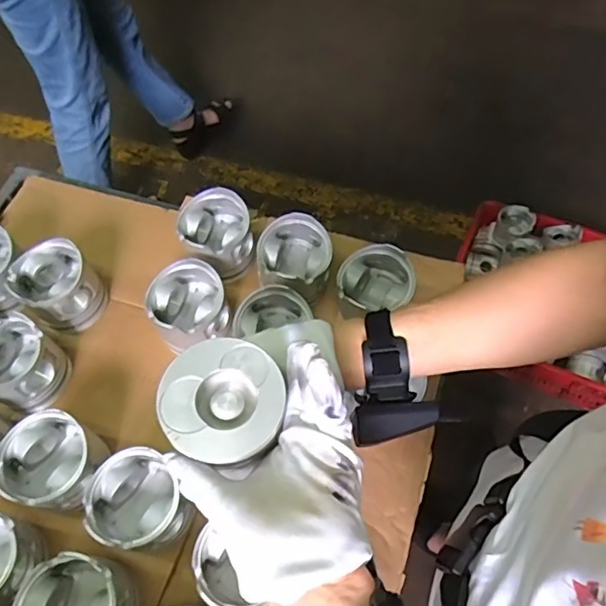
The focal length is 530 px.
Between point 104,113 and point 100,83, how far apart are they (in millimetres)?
65

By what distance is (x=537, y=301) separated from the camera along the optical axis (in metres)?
0.391

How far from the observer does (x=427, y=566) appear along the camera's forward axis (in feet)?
3.814

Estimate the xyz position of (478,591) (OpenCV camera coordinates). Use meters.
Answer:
(0.113, 0.187, 0.346)

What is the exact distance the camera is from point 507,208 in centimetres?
139.6

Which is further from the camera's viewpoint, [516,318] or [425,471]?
[425,471]

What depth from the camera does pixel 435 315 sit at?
0.419m

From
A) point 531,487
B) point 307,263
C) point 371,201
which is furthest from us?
point 371,201

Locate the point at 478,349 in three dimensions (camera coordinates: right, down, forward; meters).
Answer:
(0.135, 0.036, 0.412)

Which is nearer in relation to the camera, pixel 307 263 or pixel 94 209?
pixel 307 263

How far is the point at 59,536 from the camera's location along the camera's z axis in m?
0.585

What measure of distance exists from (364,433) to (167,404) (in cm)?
16.0

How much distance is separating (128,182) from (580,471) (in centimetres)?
159.4

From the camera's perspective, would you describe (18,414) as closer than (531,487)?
No

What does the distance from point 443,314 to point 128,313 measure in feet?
1.463

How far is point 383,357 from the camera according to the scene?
422 millimetres

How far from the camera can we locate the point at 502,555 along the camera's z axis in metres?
0.344

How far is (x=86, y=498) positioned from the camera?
0.528m

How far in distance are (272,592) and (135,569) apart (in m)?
0.334

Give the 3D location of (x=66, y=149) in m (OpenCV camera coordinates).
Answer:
(-0.580, -0.376, 1.308)

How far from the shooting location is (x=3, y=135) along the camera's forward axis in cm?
187.4

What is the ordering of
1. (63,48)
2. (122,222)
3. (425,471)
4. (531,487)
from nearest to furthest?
(531,487) → (425,471) → (122,222) → (63,48)

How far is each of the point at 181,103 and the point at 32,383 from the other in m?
1.166
